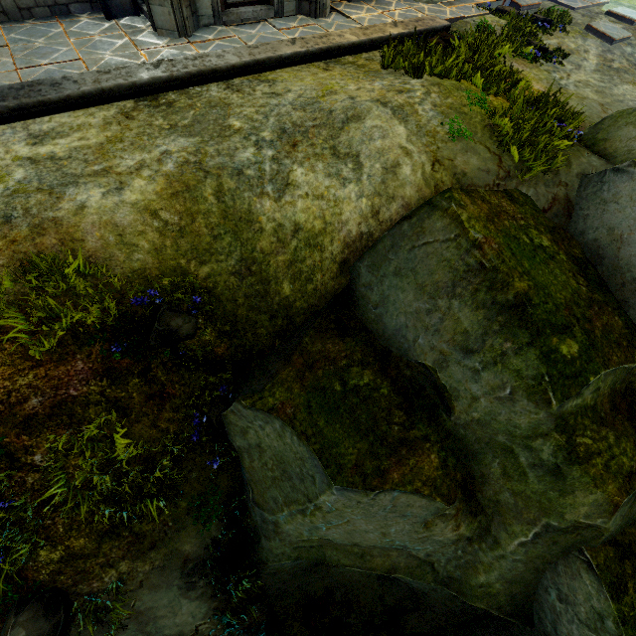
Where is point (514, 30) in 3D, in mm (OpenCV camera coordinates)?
(5386, -7895, 8727)

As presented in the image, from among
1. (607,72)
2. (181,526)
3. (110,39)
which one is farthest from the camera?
(607,72)

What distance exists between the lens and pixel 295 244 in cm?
521

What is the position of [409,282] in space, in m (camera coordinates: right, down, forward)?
(1.26, -0.48, 4.35)

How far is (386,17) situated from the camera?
8.59 meters

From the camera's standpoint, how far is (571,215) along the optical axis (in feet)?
17.6

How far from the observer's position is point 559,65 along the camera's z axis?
8.67m

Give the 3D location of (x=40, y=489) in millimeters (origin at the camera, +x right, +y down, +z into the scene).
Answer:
(-3173, 1958, 3633)

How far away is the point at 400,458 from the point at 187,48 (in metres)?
8.93

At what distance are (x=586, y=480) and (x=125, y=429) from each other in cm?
518

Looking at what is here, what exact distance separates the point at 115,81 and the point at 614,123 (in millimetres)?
9235

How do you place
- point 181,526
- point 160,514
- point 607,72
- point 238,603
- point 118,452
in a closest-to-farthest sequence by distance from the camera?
point 118,452 → point 160,514 → point 181,526 → point 238,603 → point 607,72

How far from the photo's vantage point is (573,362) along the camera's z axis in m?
3.39

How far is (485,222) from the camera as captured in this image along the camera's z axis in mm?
3994

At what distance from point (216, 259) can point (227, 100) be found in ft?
11.0

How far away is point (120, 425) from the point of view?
417cm

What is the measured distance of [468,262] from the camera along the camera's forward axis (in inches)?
152

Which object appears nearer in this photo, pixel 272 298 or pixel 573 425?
pixel 573 425

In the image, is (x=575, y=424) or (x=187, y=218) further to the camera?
(x=187, y=218)

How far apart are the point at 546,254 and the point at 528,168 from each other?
7.49 feet

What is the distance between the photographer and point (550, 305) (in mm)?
3590

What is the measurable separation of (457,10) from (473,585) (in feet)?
45.1
